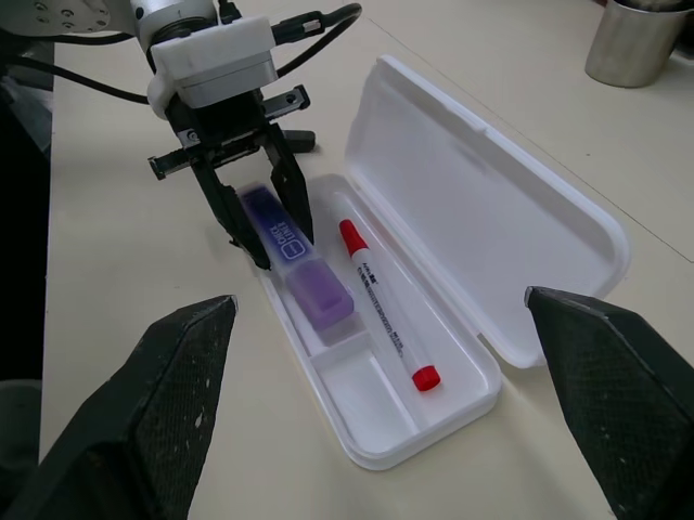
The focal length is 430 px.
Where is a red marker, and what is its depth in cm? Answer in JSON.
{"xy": [418, 363], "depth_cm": 22.6}
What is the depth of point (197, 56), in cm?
17.4
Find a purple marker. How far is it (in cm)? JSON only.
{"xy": [311, 282], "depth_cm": 24.2}
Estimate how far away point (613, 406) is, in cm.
7.1
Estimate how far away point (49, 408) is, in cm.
23.6
